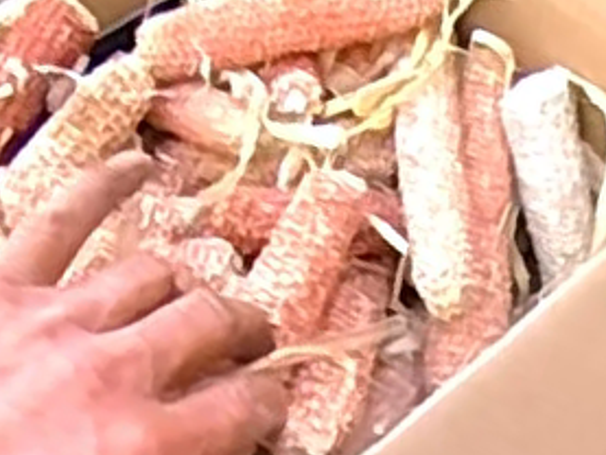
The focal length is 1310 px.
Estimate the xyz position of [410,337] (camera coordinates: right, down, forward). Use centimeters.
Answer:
(4.1, 4.2, 50.2)

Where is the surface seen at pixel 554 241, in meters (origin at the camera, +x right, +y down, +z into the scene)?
(0.102, 0.006, 0.528)

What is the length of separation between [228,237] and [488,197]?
10.4 centimetres

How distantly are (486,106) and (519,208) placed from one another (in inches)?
1.78

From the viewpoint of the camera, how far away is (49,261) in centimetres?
39.0

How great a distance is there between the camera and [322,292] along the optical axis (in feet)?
1.528

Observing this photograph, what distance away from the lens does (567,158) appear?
51.5 centimetres

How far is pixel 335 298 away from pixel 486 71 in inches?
4.67

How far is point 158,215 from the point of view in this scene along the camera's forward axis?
48.0cm

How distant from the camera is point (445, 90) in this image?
0.528 metres

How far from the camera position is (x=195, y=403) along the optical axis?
1.213 feet

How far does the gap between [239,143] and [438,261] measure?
0.098 meters

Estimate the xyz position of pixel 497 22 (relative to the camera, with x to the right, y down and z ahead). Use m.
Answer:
(0.079, -0.083, 0.528)

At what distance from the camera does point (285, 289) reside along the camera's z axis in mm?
457

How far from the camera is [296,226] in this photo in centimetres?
47.2

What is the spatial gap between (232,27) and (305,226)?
0.307 feet

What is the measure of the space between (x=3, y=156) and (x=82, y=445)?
0.197 meters

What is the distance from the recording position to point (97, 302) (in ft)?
1.241
